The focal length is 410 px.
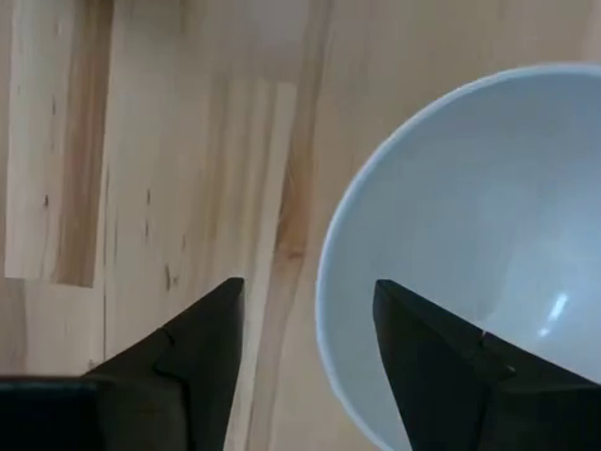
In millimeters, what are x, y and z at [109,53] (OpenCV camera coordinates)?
(-88, -79, 181)

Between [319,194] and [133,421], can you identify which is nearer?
[133,421]

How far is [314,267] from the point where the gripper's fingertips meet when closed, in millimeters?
98

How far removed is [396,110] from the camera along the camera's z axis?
200 millimetres

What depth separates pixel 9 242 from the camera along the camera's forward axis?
0.188 metres

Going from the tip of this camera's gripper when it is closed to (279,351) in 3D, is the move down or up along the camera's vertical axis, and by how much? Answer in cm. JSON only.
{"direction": "down", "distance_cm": 4.6}

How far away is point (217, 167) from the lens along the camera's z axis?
0.638 ft

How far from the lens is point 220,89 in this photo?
18.9cm

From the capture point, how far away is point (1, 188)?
0.605 feet

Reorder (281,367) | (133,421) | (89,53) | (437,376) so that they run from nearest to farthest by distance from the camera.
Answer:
(133,421) < (437,376) < (89,53) < (281,367)

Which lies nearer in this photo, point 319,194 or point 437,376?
point 437,376

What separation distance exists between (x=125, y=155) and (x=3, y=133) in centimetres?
5.7

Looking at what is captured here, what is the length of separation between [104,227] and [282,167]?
0.092 m

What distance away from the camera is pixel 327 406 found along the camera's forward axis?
22.1 cm

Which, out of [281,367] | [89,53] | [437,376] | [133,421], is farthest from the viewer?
[281,367]

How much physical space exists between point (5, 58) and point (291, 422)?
229 millimetres

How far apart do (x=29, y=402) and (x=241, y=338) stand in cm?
6.8

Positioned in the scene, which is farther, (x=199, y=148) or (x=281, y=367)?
(x=281, y=367)

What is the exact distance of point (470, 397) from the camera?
0.206ft

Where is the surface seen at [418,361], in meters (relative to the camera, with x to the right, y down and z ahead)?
(0.023, 0.026, 0.080)

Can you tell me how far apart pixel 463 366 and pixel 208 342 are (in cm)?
4.3

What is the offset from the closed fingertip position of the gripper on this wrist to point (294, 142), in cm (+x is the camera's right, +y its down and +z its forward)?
(-0.7, -6.0, 8.7)

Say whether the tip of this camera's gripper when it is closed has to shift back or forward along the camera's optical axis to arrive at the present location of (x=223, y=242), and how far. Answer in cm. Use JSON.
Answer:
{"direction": "forward", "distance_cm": 9.1}

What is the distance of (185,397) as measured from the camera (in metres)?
0.061

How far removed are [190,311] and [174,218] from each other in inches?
4.75

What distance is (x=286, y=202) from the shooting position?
201 mm

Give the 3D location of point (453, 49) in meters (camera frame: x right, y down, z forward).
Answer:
(0.073, -0.085, 0.199)
